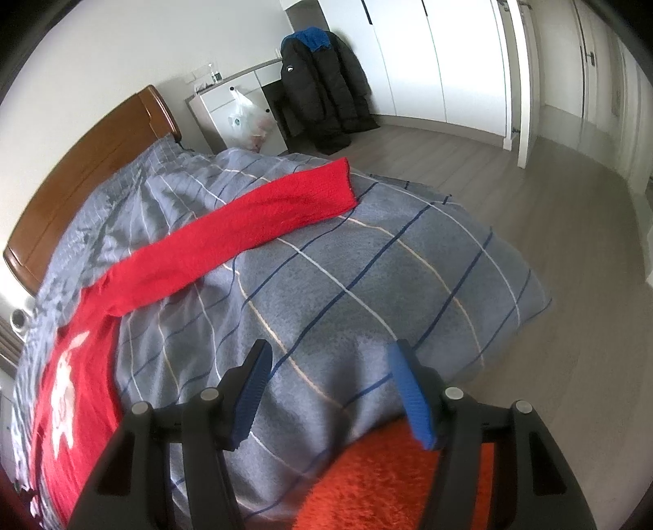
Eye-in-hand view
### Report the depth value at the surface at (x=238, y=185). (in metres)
Estimated at 0.287 m.

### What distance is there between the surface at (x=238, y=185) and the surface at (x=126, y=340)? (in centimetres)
The distance is about 22.7 cm.

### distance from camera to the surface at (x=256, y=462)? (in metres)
Close to 0.108 m.

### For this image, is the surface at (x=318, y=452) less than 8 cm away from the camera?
No.

